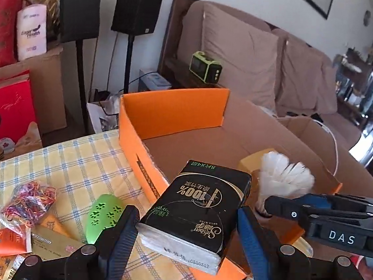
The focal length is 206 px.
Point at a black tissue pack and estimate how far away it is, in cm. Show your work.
Location: (199, 209)
Endpoints: (159, 198), (235, 226)
Size in the image = √((235 - 159)² + (226 - 198)²) = 81 px
True size ≈ 4.7 cm
Distance from the camera = focal length × true size / size in the image = 206 × 4.7 / 81 = 12.0 cm
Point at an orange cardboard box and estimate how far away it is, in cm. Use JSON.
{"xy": [136, 143], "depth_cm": 24.5}
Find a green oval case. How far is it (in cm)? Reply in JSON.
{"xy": [104, 216], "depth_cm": 21.8}
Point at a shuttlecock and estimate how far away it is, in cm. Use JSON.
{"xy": [285, 176], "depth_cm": 21.0}
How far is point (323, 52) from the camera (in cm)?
169.6
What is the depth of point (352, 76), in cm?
184.2
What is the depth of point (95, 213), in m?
0.216
